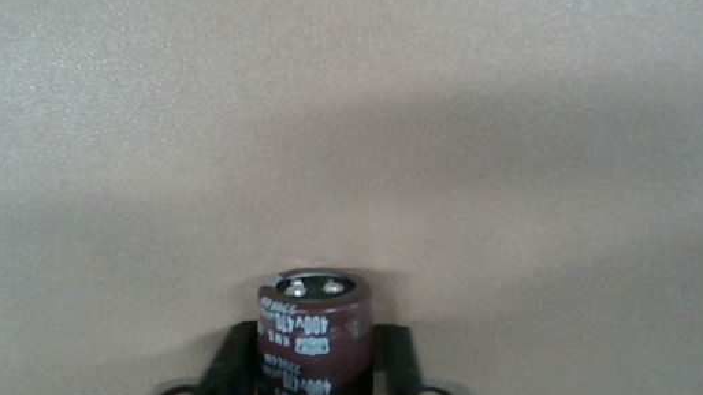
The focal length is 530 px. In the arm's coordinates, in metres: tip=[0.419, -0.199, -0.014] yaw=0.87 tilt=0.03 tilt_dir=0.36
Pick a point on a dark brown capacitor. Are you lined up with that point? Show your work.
Dark brown capacitor: at (311, 368)
Spot straight below the gripper: (318, 374)
Offset right in the image ≈ -0.001 m
Offset up in the image ≈ 0.016 m
Image right, in the arm's axes = (cos(yaw), sin(yaw)) = (cos(0.87), sin(0.87)) = (0.645, 0.764)
Image up, in the arm's axes = (-sin(yaw), cos(yaw)) = (-0.764, 0.645)
Move = offset right * image right + offset up * image up = -0.001 * (0.645, 0.764) + 0.016 * (-0.764, 0.645) = (-0.013, 0.010) m
New position = tip + move = (0.419, -0.199) + (-0.013, 0.010) = (0.406, -0.189) m
Length of the move = sqrt((-0.013)^2 + 0.010^2) = 0.016 m
Lined up (within 0.02 m)? 0.016 < 0.02, so yes
